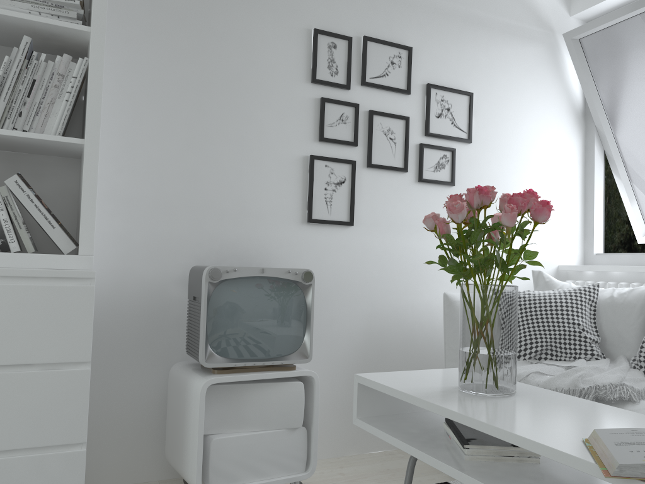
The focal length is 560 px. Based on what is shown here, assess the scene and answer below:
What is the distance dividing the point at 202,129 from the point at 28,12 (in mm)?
734

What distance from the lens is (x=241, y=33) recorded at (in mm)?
2401

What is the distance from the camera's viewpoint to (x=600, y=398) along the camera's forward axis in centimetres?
191

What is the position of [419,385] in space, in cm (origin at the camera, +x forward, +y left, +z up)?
(167, -29, -43)

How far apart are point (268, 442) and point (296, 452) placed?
0.43 feet

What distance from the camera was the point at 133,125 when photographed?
7.20 feet

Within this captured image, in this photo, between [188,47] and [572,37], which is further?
[572,37]

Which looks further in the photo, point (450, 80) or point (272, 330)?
point (450, 80)

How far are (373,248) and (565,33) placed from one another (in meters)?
1.72

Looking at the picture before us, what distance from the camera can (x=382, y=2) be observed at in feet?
8.93

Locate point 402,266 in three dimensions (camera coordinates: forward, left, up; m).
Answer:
(2.73, -0.39, -0.12)

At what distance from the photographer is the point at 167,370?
7.29ft

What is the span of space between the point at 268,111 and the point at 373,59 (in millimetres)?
610

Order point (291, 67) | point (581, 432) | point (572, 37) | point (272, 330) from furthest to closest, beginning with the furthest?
1. point (572, 37)
2. point (291, 67)
3. point (272, 330)
4. point (581, 432)

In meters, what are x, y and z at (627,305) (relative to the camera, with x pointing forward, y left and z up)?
(2.42, -1.32, -0.28)

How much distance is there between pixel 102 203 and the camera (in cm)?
214

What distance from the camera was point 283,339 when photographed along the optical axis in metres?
2.04

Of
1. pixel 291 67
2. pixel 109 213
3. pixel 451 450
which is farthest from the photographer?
pixel 291 67

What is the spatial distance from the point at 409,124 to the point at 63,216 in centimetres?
162

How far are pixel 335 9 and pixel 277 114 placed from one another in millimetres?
598

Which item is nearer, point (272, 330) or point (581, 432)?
point (581, 432)

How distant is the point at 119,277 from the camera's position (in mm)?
2157

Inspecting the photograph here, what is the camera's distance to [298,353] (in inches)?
81.3
